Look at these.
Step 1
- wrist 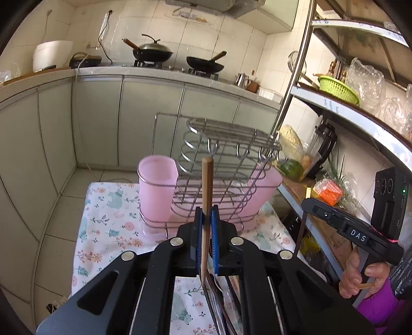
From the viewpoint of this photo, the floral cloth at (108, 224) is 27.9 centimetres away.
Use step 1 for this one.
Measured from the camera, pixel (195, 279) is 24.8 centimetres away.
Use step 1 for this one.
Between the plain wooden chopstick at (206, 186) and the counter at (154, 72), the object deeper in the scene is the counter.
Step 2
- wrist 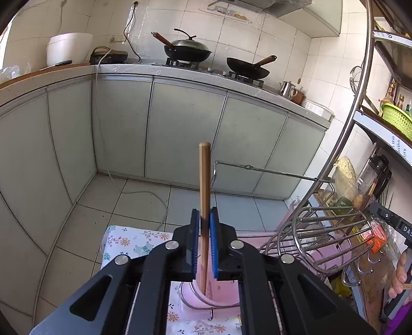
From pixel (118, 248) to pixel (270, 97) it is 94.3 centimetres.
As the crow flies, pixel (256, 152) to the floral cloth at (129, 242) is 91.0 centimetres.
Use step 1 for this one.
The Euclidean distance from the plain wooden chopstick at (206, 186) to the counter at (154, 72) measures 95.1 centimetres.
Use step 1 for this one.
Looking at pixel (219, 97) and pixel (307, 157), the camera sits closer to pixel (307, 157).
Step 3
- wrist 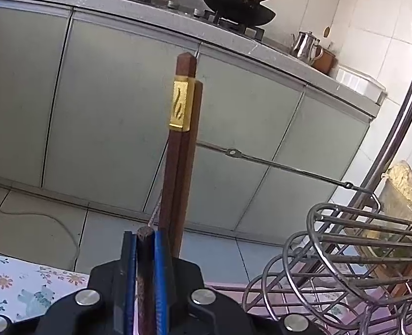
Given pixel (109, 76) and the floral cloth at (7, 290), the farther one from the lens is pixel (109, 76).
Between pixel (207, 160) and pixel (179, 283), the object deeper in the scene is pixel (207, 160).
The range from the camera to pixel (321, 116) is 105.6 centimetres.
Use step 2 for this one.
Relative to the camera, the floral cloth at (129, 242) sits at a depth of 27.9 centimetres.
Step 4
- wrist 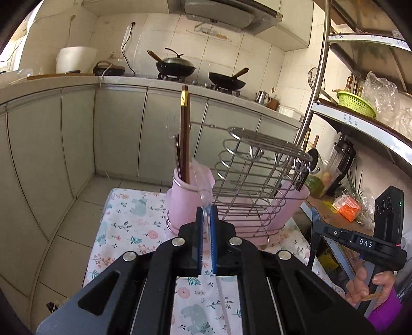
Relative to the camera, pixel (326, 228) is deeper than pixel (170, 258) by 10.2 centimetres.
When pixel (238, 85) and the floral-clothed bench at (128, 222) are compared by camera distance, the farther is pixel (238, 85).
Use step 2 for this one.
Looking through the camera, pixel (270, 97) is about 80.9 centimetres away.
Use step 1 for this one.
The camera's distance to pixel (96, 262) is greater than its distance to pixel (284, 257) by 14.0 centimetres.
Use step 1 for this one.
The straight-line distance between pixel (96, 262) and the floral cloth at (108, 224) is 9.3 centimetres.
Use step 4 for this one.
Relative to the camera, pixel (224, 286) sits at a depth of 23.2 centimetres.
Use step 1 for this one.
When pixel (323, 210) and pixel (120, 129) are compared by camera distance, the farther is pixel (120, 129).
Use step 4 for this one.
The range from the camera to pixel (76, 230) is 62.4 centimetres.
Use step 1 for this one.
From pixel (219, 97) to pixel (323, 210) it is 98.9 centimetres.
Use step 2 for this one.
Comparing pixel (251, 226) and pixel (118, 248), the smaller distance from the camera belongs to pixel (118, 248).
